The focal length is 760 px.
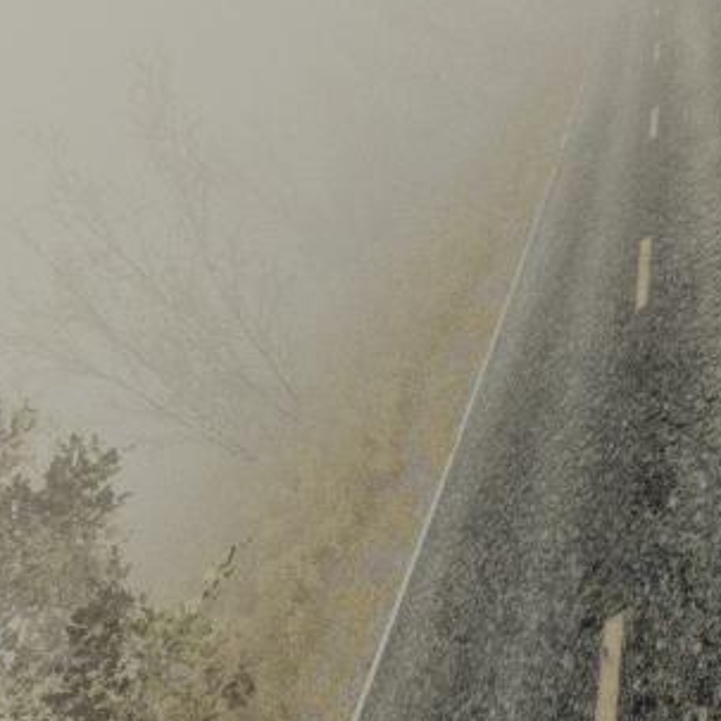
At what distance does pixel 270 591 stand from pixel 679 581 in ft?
32.3

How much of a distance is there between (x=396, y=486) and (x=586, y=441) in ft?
18.0

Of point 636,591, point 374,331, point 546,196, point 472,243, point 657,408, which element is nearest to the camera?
point 636,591

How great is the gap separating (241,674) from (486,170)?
2310cm

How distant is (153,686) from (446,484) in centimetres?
400

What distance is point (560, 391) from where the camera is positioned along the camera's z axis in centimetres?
892

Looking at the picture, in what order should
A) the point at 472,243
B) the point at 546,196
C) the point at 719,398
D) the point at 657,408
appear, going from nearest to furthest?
1. the point at 719,398
2. the point at 657,408
3. the point at 546,196
4. the point at 472,243

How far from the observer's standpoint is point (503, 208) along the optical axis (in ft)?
69.3

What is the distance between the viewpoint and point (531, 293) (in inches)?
505

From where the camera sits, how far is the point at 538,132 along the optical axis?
88.7 ft

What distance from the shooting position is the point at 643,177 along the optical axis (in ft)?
38.5

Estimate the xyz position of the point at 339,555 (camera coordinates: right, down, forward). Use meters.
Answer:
(-0.25, 2.87, 12.37)

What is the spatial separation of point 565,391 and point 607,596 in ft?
11.1

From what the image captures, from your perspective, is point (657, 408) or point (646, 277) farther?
point (646, 277)

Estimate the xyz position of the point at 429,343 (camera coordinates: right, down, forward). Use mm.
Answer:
(1580, -451, 16815)

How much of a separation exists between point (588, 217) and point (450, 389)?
390cm

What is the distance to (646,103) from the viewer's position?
49.4ft

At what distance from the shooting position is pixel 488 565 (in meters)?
7.68

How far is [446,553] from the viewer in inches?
347

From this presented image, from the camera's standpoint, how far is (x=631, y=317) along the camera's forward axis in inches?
336

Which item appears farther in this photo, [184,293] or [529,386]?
[184,293]

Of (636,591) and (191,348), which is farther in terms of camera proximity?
(191,348)

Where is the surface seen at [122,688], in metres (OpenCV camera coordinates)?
(-2.43, 3.34, 8.96)
